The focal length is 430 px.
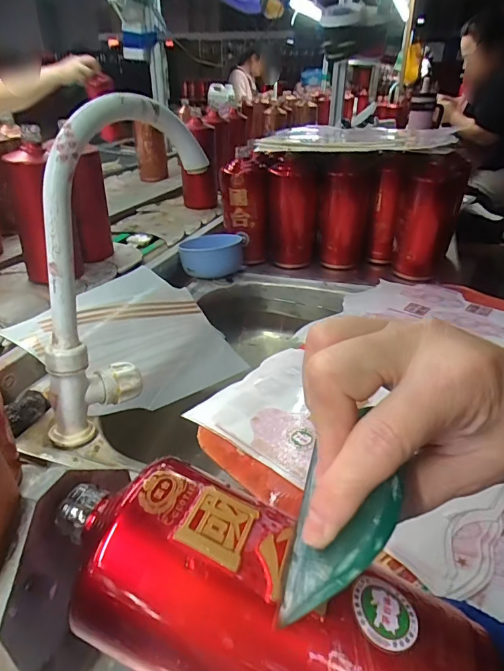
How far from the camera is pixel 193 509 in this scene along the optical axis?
18.4 cm

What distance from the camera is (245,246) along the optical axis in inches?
29.99

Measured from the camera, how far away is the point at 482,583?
0.28 m

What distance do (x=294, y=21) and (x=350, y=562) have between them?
211.0 cm

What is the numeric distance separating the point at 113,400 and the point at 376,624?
11.94 inches

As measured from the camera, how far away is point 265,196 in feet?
2.32

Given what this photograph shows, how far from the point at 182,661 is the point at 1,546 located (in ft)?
0.31

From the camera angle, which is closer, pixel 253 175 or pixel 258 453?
pixel 258 453

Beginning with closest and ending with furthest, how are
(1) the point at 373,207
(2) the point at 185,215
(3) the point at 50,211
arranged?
(3) the point at 50,211
(1) the point at 373,207
(2) the point at 185,215

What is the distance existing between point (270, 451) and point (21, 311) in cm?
38.7

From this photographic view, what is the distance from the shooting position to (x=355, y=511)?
0.15 metres

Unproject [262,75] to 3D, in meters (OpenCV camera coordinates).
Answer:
(0.059, -1.484, 2.449)

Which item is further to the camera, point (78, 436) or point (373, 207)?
point (373, 207)

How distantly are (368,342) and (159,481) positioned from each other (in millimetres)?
110

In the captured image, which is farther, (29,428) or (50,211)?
(29,428)

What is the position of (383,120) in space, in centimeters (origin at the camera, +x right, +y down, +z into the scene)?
(52.8, -86.2, 172.4)

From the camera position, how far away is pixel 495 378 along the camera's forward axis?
153 millimetres

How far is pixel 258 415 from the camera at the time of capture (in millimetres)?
420

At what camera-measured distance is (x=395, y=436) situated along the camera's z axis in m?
0.15

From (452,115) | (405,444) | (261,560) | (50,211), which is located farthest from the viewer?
(452,115)

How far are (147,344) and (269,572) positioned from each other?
0.42m

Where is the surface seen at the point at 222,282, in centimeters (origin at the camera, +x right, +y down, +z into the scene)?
(-4.9, -8.9, 72.0)

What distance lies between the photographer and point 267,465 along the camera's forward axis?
1.216 ft
